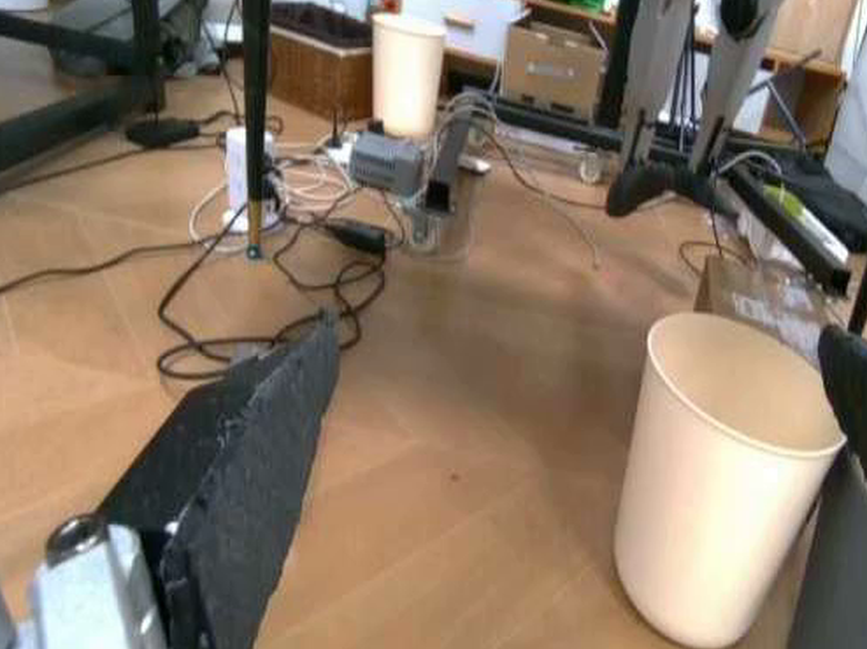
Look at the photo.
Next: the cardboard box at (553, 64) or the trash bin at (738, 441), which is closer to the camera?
The trash bin

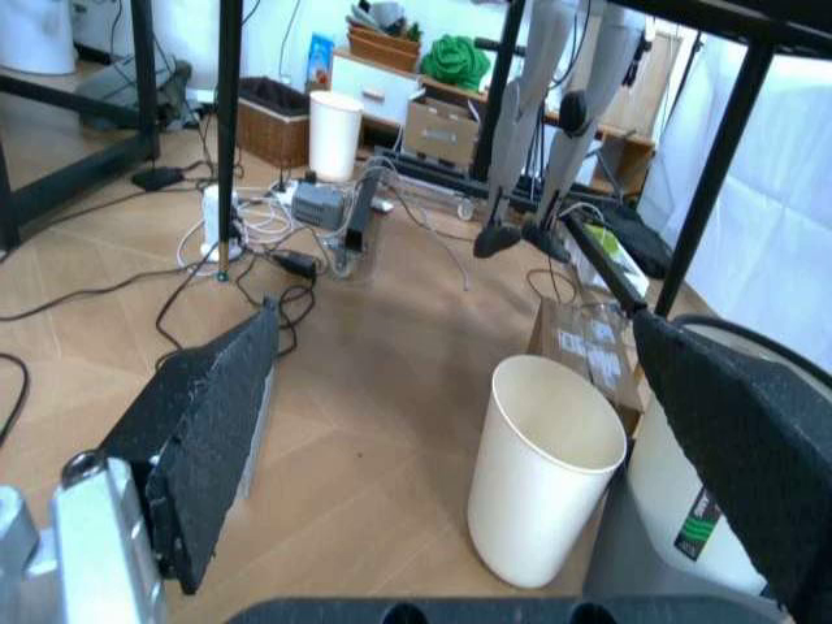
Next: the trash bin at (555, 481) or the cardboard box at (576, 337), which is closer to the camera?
The trash bin

